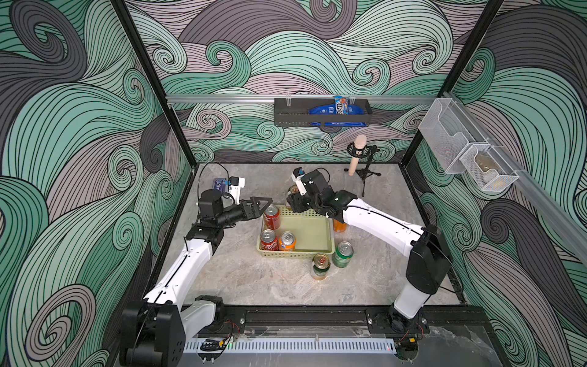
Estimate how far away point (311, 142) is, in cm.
118.2
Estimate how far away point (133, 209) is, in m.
0.801
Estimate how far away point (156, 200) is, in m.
0.944
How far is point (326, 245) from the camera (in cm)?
92.4
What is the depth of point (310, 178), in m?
0.629
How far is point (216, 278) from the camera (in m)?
0.843
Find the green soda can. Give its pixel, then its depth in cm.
(342, 257), 79.7 cm
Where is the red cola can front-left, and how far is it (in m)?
(269, 237), 0.830 m
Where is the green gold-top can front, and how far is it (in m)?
(321, 262), 0.771 m
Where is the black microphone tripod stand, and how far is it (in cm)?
(365, 155), 94.9 cm
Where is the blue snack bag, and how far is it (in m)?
(354, 109), 0.939 m
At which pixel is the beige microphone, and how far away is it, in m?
(361, 140), 0.917 m
